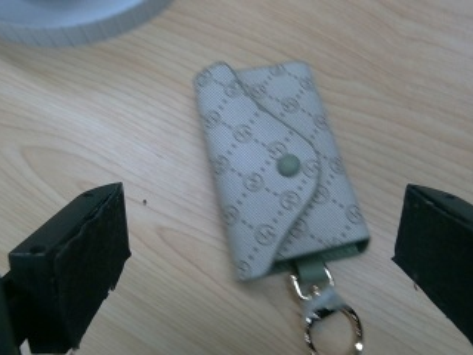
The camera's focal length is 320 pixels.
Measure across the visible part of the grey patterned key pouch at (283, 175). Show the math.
Real size ≈ 12.8 cm
Edge pixels: (257, 68), (318, 320)
Size in the image = √((318 - 257)² + (320 - 68)²) = 259 px
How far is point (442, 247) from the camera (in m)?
0.075
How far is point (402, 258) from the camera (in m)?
0.090
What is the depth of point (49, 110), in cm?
18.1
